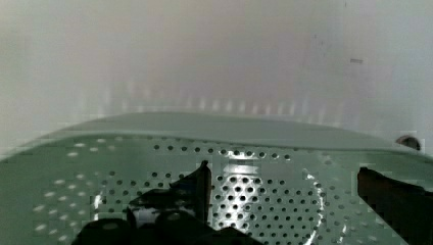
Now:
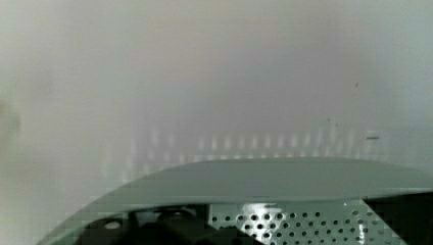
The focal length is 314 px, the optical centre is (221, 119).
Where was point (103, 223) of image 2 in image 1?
on the gripper
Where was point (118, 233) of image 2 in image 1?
on the gripper
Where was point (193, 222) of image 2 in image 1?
on the gripper
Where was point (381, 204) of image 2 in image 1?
on the gripper
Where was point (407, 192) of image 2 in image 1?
on the gripper
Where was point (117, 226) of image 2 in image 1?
on the gripper
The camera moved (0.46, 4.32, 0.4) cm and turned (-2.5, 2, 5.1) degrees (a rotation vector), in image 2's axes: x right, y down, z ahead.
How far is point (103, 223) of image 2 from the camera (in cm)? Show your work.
Same point in image 1: it moves with the camera, so can't triangulate
Depth ≈ 9.7 cm
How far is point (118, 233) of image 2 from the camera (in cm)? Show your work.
Same point in image 1: it moves with the camera, so can't triangulate
Depth ≈ 9.1 cm
